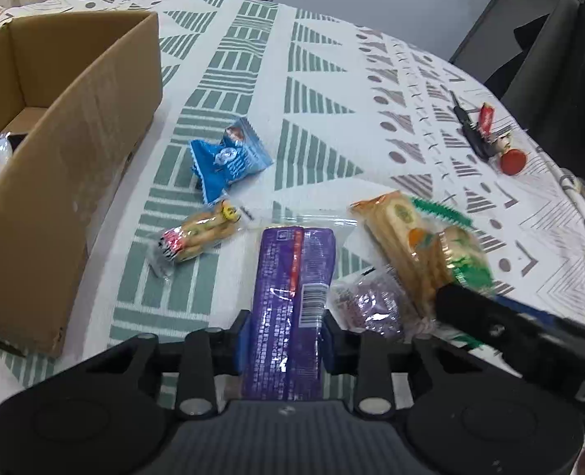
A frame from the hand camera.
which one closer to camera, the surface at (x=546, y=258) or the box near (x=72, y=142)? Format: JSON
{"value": "box near (x=72, y=142)"}
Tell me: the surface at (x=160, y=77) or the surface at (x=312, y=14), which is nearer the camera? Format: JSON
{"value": "surface at (x=160, y=77)"}
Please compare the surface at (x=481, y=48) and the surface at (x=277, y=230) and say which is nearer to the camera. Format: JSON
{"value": "surface at (x=277, y=230)"}
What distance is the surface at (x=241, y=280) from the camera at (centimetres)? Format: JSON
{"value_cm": 18}
